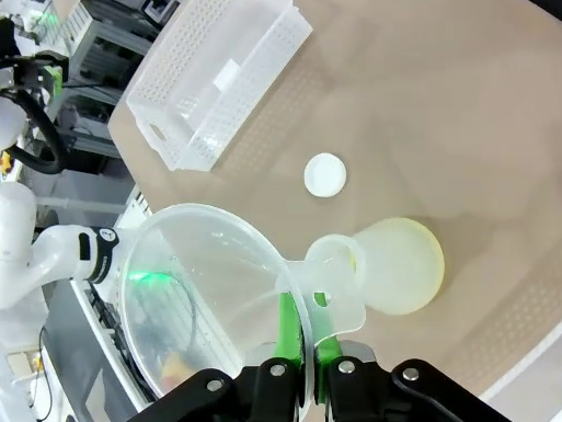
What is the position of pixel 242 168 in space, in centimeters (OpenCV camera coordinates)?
(-5.5, -6.2, 57.0)

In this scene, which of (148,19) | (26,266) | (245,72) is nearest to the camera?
(245,72)

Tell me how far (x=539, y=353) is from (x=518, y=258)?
0.334ft

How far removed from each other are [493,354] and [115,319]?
861 mm

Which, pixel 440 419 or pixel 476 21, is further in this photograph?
pixel 476 21

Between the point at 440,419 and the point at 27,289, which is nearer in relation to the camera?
the point at 440,419

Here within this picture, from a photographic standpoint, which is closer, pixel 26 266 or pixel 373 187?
pixel 373 187

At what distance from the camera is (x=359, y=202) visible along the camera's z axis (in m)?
0.460

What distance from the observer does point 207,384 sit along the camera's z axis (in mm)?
95

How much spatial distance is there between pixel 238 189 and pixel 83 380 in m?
0.790

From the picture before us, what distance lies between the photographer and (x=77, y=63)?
1460 millimetres

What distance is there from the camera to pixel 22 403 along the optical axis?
94.2 cm

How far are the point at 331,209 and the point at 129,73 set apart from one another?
2277mm

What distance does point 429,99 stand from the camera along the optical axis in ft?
1.388

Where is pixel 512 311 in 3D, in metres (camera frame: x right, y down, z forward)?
(0.235, 0.102, 0.347)

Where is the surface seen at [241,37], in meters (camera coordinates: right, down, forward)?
(-0.066, -0.286, 0.612)

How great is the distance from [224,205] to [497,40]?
43.4 cm

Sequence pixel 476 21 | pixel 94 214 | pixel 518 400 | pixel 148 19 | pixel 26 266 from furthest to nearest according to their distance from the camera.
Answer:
pixel 94 214
pixel 148 19
pixel 26 266
pixel 476 21
pixel 518 400

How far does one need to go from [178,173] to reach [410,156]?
39.0 cm

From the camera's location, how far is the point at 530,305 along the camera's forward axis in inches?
13.27

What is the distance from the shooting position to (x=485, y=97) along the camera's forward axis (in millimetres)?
386

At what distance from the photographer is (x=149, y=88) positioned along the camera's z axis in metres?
0.664

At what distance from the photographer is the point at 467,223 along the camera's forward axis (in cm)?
38.7
